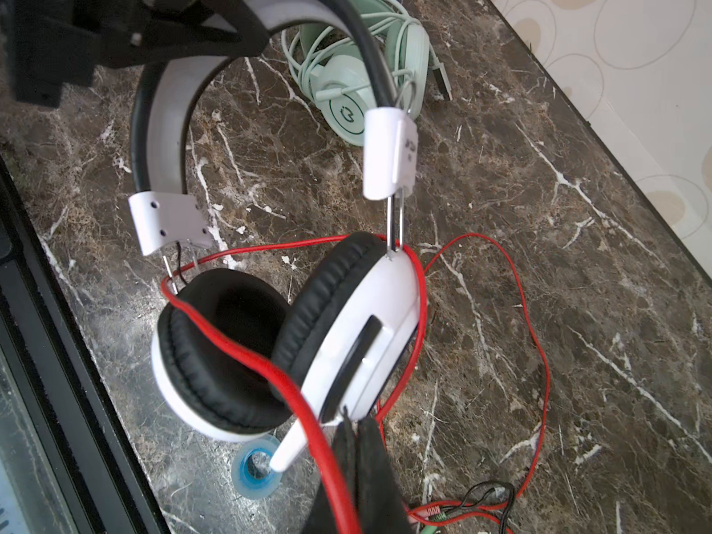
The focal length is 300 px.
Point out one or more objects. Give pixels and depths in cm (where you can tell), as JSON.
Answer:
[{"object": "thin red cord", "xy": [330, 462]}, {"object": "white-and-black corded headphones", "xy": [361, 333], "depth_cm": 12.0}]

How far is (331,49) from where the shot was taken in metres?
0.34

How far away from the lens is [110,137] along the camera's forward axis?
363 millimetres

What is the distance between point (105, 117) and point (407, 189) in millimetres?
428

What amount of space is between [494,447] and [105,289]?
45.9 cm

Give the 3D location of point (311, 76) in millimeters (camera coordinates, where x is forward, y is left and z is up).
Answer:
(348, 52, 209)

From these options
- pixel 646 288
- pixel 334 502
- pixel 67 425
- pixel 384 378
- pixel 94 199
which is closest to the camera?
pixel 334 502

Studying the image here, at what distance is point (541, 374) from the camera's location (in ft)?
1.19

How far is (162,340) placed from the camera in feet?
0.49

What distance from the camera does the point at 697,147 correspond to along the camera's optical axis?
0.40 metres

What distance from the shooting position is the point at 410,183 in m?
0.13

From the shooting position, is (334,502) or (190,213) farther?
(190,213)

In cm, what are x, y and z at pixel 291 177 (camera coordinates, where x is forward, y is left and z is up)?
(37.9, 8.1, 10.6)

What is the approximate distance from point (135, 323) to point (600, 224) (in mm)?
600

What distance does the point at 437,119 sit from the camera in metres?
0.42

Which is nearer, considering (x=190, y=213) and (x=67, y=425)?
(x=190, y=213)

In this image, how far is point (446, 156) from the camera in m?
0.41

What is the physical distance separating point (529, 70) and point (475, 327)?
0.39m
